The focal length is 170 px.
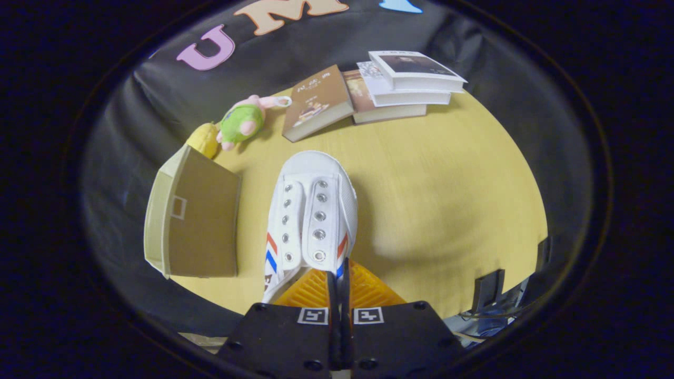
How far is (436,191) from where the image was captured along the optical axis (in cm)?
26.4

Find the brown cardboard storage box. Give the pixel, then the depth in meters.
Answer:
(197,221), 0.233 meters

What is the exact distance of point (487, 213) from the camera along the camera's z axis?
0.220 metres

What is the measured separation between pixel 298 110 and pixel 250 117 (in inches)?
5.06

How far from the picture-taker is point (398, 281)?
0.229 metres

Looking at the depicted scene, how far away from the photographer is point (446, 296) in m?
0.196

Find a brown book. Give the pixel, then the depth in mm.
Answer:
(316, 102), 326 mm

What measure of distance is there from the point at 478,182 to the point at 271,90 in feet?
2.842

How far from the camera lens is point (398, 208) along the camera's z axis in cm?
27.3

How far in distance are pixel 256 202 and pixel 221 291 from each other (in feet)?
0.987

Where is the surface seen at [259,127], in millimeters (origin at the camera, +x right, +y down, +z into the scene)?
(-219, -214, 394)

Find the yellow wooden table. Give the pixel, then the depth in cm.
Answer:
[447,200], 25.3 cm

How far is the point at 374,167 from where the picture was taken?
0.308 m

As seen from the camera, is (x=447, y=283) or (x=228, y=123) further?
(x=228, y=123)

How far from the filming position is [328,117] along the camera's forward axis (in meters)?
0.312

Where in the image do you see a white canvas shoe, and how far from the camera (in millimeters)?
(310,210), 138 millimeters

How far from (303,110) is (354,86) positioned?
0.511 ft

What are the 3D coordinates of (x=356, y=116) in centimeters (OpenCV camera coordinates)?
(3.3, -19.1, 32.2)

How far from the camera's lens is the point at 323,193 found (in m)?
0.146

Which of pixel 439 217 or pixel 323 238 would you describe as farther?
pixel 439 217

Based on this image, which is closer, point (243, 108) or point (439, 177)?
point (439, 177)
